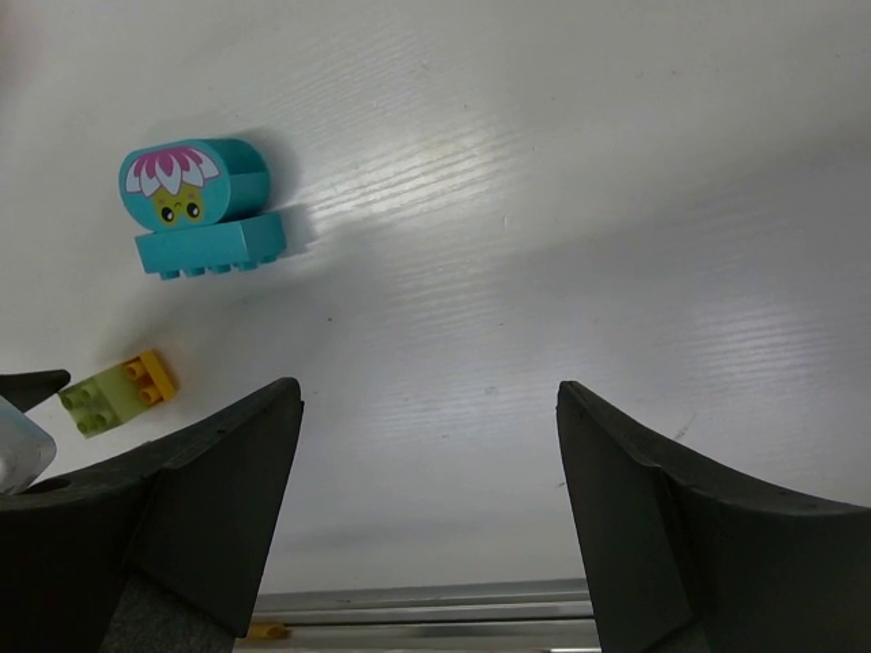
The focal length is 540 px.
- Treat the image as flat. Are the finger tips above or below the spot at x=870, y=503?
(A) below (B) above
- B
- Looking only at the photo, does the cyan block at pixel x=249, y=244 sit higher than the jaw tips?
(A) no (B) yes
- B
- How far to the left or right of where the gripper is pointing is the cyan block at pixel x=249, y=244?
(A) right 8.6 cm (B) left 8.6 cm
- B
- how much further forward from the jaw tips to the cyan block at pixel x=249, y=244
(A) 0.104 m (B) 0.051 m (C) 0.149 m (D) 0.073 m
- A
